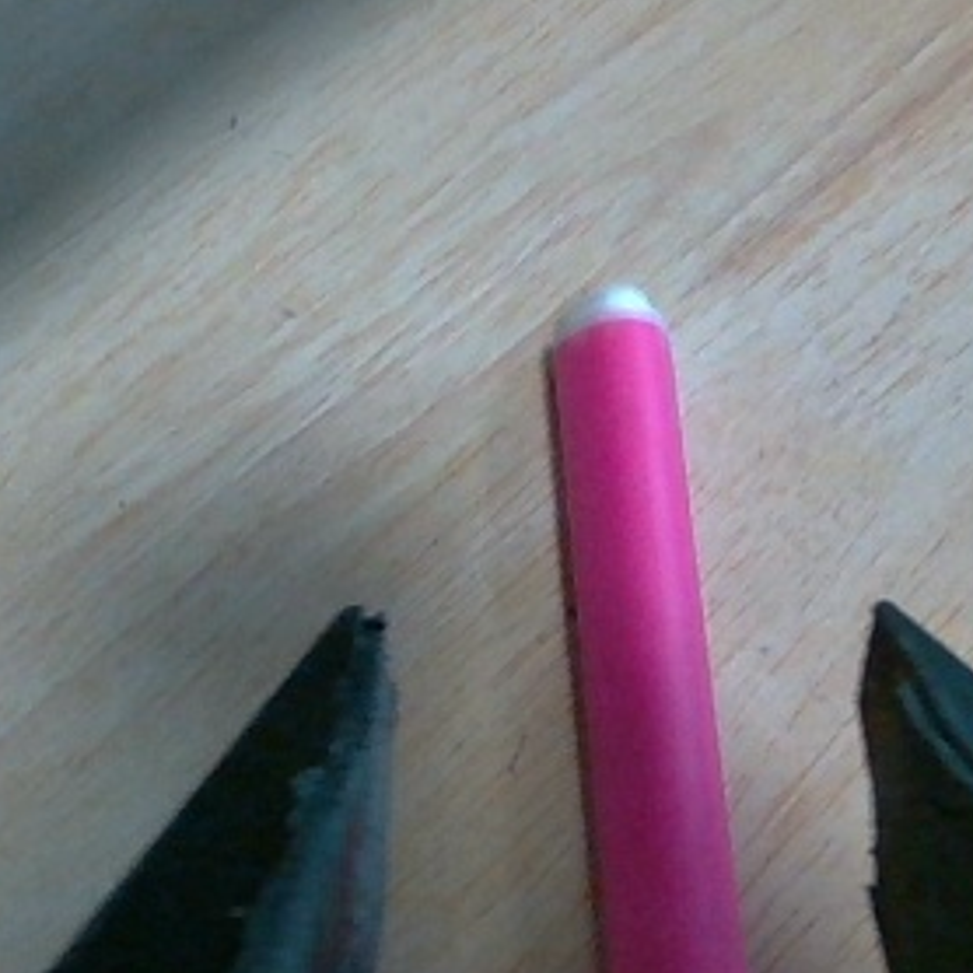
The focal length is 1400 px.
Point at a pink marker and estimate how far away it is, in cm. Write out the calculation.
Location: (670, 925)
Edges: (589, 761), (718, 747)
Apparent size = sqrt((718 - 589)^2 + (761 - 747)^2) = 130 px
Real size ≈ 1.5 cm
Distance = focal length * real size / apparent size = 1400 * 1.5 / 130 = 16.2 cm
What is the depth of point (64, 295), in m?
0.199
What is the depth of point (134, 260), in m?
0.201
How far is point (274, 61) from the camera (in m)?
0.212
